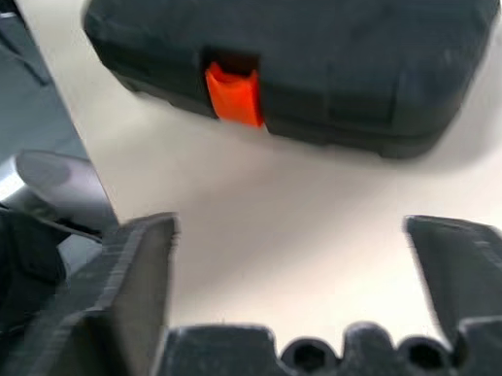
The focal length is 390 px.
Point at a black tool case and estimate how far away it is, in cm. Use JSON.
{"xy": [364, 65], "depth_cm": 19.0}
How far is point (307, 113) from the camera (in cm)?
21.0
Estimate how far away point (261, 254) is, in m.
0.218
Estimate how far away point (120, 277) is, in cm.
6.8
